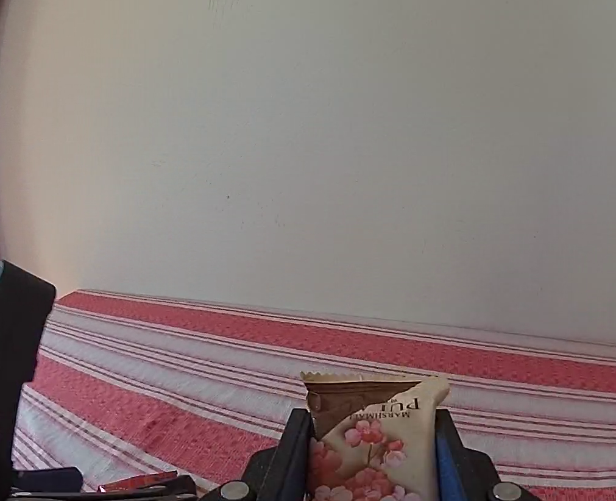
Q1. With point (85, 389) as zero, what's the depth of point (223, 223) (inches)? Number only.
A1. 5.8

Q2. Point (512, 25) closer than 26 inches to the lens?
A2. Yes

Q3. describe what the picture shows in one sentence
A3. A gripper holds an upside-down cream and brown snack packet with pink flower-like print, over a red and white striped cloth in front of a plain pale wall.

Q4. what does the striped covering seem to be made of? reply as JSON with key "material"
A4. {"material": "woven fabric"}

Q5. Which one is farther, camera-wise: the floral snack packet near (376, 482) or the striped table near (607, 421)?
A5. striped table

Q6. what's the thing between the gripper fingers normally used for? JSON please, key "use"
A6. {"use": "holding a sweet or snack until it's eaten"}

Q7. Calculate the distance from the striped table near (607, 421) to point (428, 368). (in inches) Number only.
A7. 6.3

